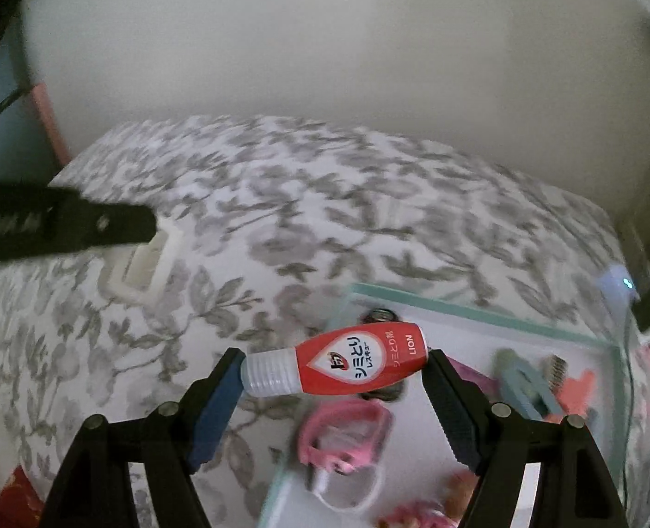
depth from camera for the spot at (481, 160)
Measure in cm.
38.8 cm
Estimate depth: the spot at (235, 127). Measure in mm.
479 mm
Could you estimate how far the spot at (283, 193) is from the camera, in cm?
33.3 cm
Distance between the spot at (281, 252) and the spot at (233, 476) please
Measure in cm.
20.8 cm
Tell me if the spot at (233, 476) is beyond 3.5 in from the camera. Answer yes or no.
yes
